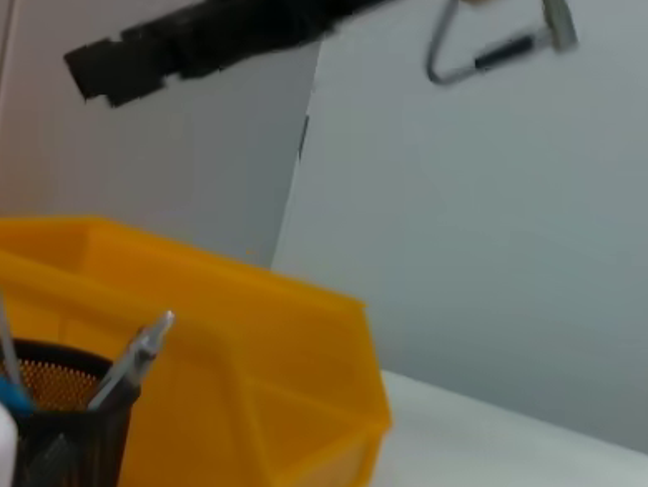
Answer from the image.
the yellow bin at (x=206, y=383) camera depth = 44 centimeters
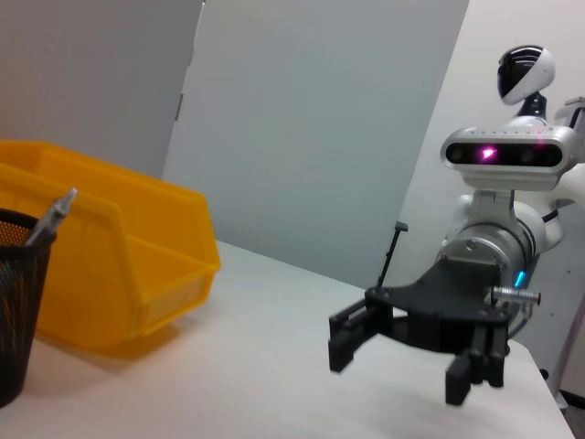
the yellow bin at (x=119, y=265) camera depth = 40 centimeters
